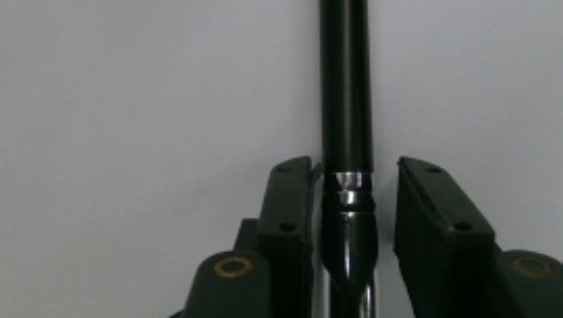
**Distance of the slim black brush handle at [345, 46] from camera < 6 cm?
a. No
b. Yes**
a. No

**Measure the straight-line distance from the spot at pixel [331, 1] to the slim black brush handle at [345, 46].**
1.0 cm

**What distance is there between the spot at pixel [532, 96] and the spot at pixel [466, 109]?**
1.8 cm

**camera to the spot at pixel [327, 55] distance pls
a. 2.2 cm
b. 9.3 cm
c. 5.7 cm
d. 3.5 cm**
b. 9.3 cm

**Is the spot at pixel [229, 34] located more distant from the camera compared to the spot at pixel [331, 1]?
a. Yes
b. No**
a. Yes

